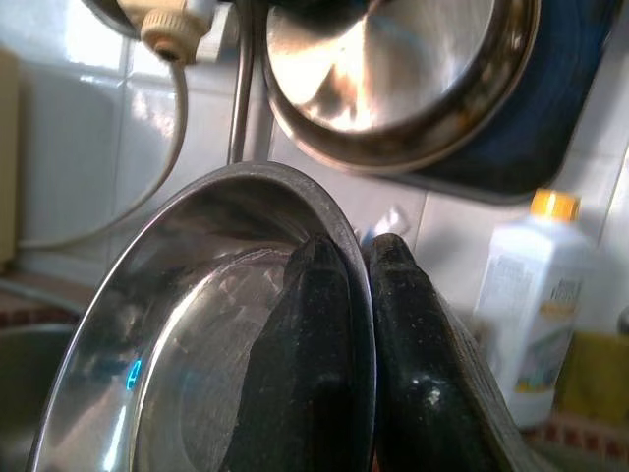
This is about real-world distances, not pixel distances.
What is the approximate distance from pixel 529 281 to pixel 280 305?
0.336 metres

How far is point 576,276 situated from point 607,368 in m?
0.136

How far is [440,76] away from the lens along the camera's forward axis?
334 millimetres

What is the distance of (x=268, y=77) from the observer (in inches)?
16.01

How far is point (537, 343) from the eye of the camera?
349mm

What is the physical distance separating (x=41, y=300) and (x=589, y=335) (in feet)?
1.956

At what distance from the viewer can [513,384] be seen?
0.352m

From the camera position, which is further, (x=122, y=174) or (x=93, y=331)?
(x=122, y=174)

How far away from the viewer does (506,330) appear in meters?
0.358

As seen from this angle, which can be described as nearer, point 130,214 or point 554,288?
point 554,288

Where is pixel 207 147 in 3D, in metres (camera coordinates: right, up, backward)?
(-0.126, 0.096, -0.465)

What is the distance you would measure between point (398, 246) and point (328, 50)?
324 mm

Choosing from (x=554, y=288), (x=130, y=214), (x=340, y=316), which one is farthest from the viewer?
(x=130, y=214)

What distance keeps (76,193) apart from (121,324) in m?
0.392

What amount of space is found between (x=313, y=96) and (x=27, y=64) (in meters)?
0.376

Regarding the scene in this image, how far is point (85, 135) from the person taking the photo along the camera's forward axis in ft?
1.596

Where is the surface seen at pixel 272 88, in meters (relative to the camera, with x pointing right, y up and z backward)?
(-0.044, 0.146, -0.413)

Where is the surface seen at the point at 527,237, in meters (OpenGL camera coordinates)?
(0.190, -0.008, -0.354)

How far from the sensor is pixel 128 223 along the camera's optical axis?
491 millimetres

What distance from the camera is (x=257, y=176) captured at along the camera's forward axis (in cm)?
13.0

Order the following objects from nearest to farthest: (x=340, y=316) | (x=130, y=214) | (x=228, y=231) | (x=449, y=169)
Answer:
1. (x=340, y=316)
2. (x=228, y=231)
3. (x=449, y=169)
4. (x=130, y=214)

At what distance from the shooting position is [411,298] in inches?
2.75

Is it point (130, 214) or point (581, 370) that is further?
point (130, 214)
